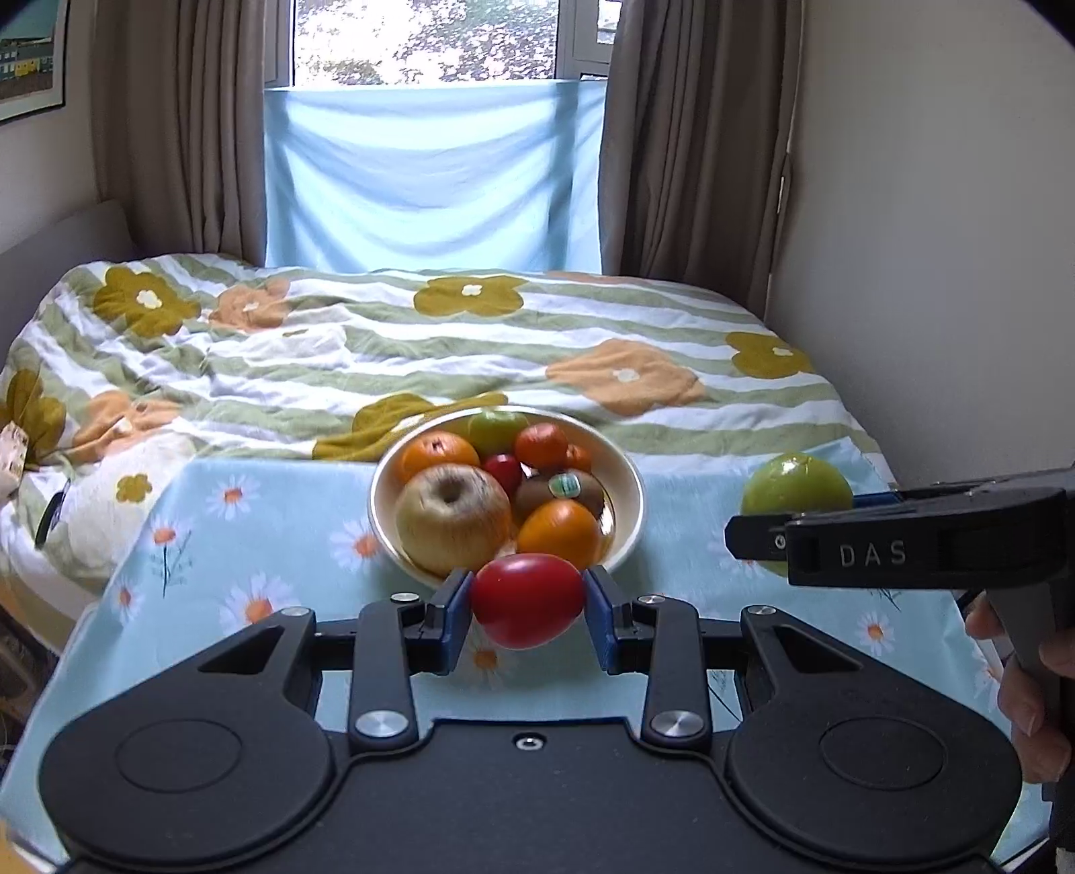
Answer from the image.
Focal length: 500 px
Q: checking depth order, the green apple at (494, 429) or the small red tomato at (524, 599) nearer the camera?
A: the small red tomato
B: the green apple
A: A: the small red tomato
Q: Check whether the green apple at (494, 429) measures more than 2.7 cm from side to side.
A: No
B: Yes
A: B: Yes
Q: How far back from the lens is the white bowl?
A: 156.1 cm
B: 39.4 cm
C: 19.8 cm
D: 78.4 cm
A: B: 39.4 cm
